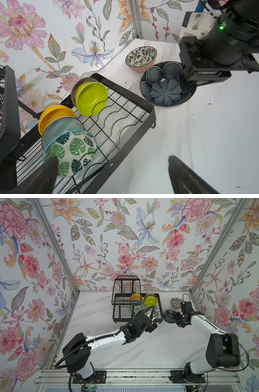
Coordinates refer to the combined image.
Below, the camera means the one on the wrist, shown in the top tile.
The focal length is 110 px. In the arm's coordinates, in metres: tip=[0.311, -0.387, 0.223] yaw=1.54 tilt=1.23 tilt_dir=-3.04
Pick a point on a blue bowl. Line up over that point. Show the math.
Blue bowl: at (166, 89)
Spot straight below the gripper: (147, 192)
Offset right in the picture ≈ 0.096 m
Offset up in the picture ≈ 0.185 m
Picture right, in the arm's axes = (cos(yaw), sin(yaw)) = (cos(1.54), sin(1.54)) = (0.031, 1.000)
Picture up, in the arm's axes = (-sin(yaw), cos(yaw)) = (-1.000, 0.031)
Move = offset right × picture right + offset up × picture up = 0.096 × (0.031, 1.000) + 0.185 × (-1.000, 0.031) = (-0.182, 0.102) m
Target = tip + move = (0.311, -0.387) + (-0.182, 0.102) = (0.129, -0.285) m
Distance to move = √((-0.182)² + 0.102²) = 0.209 m
Already lined up (within 0.02 m)? 0.209 ≥ 0.02, so no
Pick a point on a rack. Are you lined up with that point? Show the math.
Rack: at (120, 88)
Spot straight below the gripper: (147, 192)
Offset right in the picture ≈ -0.027 m
Offset up in the picture ≈ 0.243 m
Picture right, in the arm's axes = (cos(yaw), sin(yaw)) = (cos(1.54), sin(1.54)) = (0.031, 1.000)
Picture up, in the arm's axes = (-sin(yaw), cos(yaw)) = (-1.000, 0.031)
Move = offset right × picture right + offset up × picture up = -0.027 × (0.031, 1.000) + 0.243 × (-1.000, 0.031) = (-0.244, -0.019) m
Target = tip + move = (0.311, -0.387) + (-0.244, -0.019) = (0.067, -0.406) m
Distance to move = √((-0.244)² + (-0.019)²) = 0.245 m
Lined up (within 0.02 m)? 0.245 ≥ 0.02, so no
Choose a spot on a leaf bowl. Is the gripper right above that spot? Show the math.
Leaf bowl: at (71, 152)
Spot straight below the gripper: (147, 192)
Offset right in the picture ≈ -0.186 m
Offset up in the picture ≈ 0.089 m
Picture right, in the arm's axes = (cos(yaw), sin(yaw)) = (cos(1.54), sin(1.54)) = (0.031, 1.000)
Picture up, in the arm's axes = (-sin(yaw), cos(yaw)) = (-1.000, 0.031)
Move = offset right × picture right + offset up × picture up = -0.186 × (0.031, 1.000) + 0.089 × (-1.000, 0.031) = (-0.095, -0.183) m
Target = tip + move = (0.311, -0.387) + (-0.095, -0.183) = (0.216, -0.570) m
Distance to move = √((-0.095)² + (-0.183)²) = 0.206 m
Lined up (within 0.02 m)? 0.206 ≥ 0.02, so no
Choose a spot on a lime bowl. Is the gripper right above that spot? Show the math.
Lime bowl: at (91, 98)
Spot straight below the gripper: (147, 192)
Offset right in the picture ≈ -0.136 m
Offset up in the picture ≈ 0.249 m
Picture right, in the arm's axes = (cos(yaw), sin(yaw)) = (cos(1.54), sin(1.54)) = (0.031, 1.000)
Picture up, in the arm's axes = (-sin(yaw), cos(yaw)) = (-1.000, 0.031)
Move = offset right × picture right + offset up × picture up = -0.136 × (0.031, 1.000) + 0.249 × (-1.000, 0.031) = (-0.253, -0.128) m
Target = tip + move = (0.311, -0.387) + (-0.253, -0.128) = (0.058, -0.515) m
Distance to move = √((-0.253)² + (-0.128)²) = 0.284 m
Lined up (within 0.02 m)? 0.284 ≥ 0.02, so no
